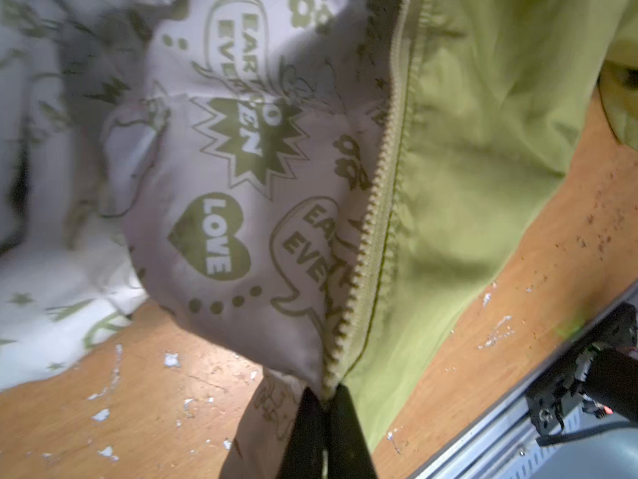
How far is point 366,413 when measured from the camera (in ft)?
0.394

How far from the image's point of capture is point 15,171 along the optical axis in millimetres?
125

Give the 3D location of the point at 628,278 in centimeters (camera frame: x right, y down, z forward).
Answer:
(41.5, 4.8, 38.4)

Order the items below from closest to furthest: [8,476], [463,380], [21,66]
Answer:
[21,66], [8,476], [463,380]

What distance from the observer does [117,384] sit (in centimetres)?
19.0

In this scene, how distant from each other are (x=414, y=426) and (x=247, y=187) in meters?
0.286

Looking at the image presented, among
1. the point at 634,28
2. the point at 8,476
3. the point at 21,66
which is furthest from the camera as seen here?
the point at 634,28

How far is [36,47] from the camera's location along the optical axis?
127 mm

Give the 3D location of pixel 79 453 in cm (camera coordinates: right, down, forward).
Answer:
(-15.2, 12.7, 19.0)

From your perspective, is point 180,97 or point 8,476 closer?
point 180,97

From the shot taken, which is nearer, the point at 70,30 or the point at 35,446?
the point at 70,30

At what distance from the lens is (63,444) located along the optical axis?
0.186 meters

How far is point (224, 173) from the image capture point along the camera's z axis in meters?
0.121

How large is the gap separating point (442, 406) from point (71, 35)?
38.2 cm

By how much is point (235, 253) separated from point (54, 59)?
4.70 inches

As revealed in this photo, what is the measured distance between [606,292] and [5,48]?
1.871 ft

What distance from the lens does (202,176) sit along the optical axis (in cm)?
11.8

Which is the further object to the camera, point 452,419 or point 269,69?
point 452,419

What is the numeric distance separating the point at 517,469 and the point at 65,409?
1.526 ft

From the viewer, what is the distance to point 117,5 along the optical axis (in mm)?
133

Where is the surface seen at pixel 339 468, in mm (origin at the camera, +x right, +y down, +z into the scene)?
(4, 45, 62)

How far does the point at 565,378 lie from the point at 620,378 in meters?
0.050

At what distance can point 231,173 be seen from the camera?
0.122 m
